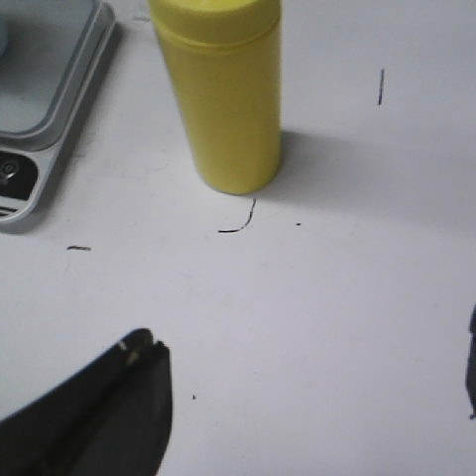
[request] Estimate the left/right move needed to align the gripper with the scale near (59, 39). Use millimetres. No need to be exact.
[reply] About 181 millimetres left.
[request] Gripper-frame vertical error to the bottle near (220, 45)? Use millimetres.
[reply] It's 70 millimetres up.
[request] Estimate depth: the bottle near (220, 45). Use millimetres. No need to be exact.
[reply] 222 millimetres from the camera.
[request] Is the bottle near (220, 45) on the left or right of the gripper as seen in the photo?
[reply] Left!
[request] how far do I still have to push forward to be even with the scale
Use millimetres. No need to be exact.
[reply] Around 275 millimetres forward.
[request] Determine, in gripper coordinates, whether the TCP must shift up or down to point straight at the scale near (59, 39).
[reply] Move up.
